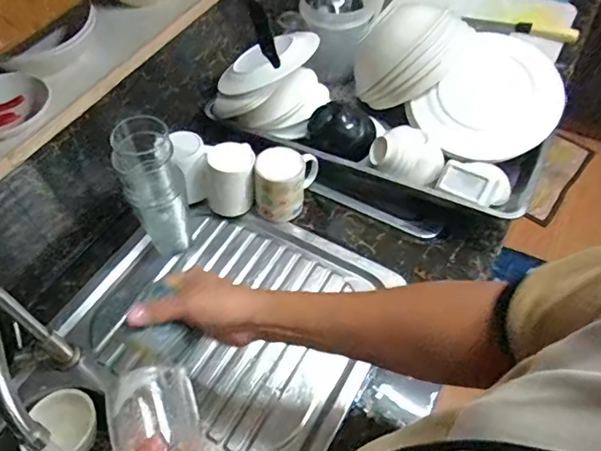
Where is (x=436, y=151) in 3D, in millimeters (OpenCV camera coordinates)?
(223, -122, 817)

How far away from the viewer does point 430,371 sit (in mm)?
479

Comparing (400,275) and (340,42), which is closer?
(400,275)

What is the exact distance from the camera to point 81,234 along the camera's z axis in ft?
2.409

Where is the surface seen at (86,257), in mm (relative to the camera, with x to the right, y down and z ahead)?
(-335, 51, 745)

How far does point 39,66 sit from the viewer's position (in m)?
0.441

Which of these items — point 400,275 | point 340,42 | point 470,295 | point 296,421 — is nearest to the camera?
point 470,295

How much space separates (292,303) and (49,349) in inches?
14.47

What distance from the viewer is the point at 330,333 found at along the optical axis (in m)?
0.499

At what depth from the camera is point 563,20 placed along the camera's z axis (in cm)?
105.7

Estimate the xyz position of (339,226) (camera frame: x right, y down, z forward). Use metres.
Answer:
(0.064, 0.002, 0.816)

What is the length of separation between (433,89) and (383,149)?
161mm

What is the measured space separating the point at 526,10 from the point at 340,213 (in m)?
0.668

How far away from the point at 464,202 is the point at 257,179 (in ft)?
1.057

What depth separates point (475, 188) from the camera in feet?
2.504

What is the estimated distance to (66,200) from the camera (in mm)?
705

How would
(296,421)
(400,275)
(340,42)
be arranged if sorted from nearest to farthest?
(296,421)
(400,275)
(340,42)

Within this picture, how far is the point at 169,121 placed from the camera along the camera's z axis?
80.0 centimetres

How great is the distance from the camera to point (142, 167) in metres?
0.639

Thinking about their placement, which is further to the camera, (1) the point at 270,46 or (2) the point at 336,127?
(2) the point at 336,127

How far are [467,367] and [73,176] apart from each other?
0.584m

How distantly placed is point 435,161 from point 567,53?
0.524 m

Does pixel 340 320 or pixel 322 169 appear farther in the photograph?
pixel 322 169
